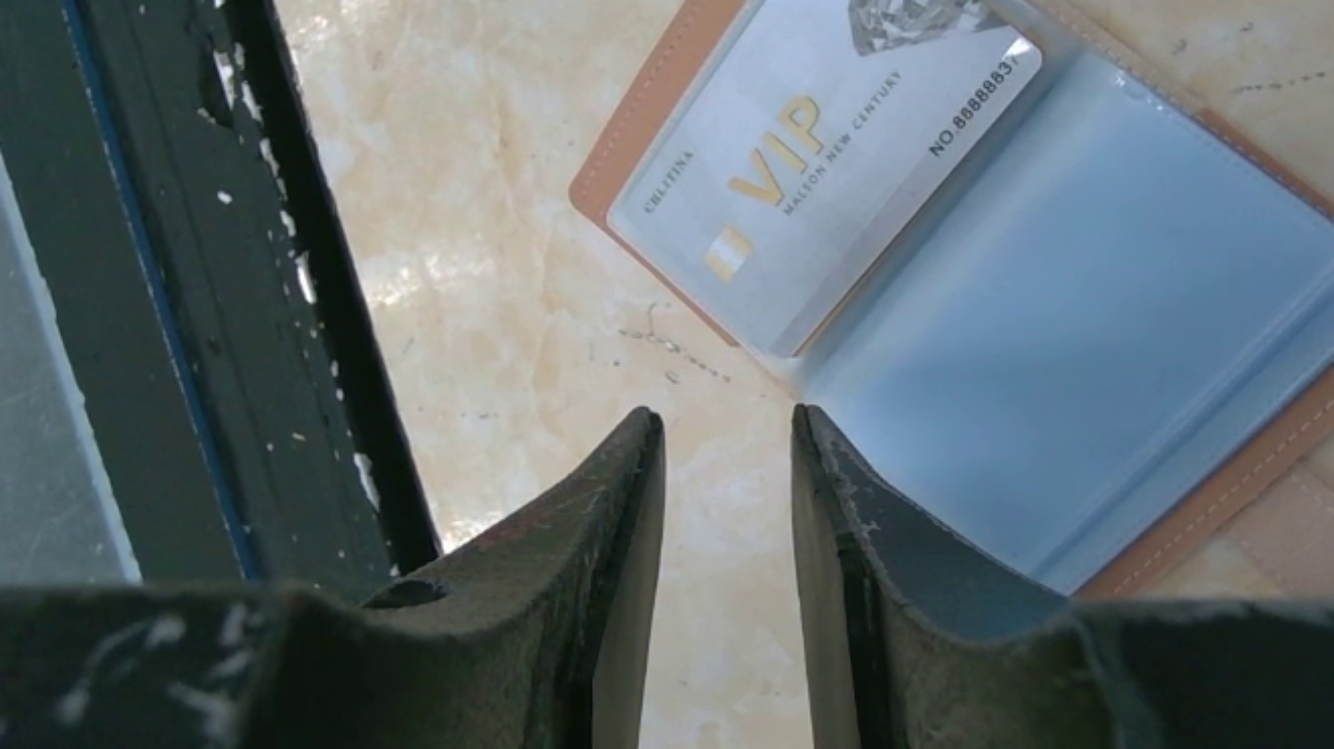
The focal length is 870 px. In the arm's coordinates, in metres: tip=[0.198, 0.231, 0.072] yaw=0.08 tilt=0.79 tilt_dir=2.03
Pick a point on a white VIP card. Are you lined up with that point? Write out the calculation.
White VIP card: pixel (865, 73)
Going straight down, the gripper lands at: (812, 365)
Gap right in the picture ≈ 0.012 m
Gap up in the picture ≈ 0.063 m
Picture right, in the arm's axes = (cos(yaw), sin(yaw)) = (cos(0.08), sin(0.08)) = (0.997, 0.080)
Picture up, in the arm's axes = (-sin(yaw), cos(yaw)) = (-0.080, 0.997)
Move = gap right × picture right + gap up × picture up = 0.012 × (0.997, 0.080) + 0.063 × (-0.080, 0.997) = (0.007, 0.064) m
New position = tip + move = (0.198, 0.231) + (0.007, 0.064) = (0.205, 0.295) m
Length of the move = √(0.007² + 0.064²) = 0.064 m
Lined up (within 0.02 m)? 0.064 ≥ 0.02, so no
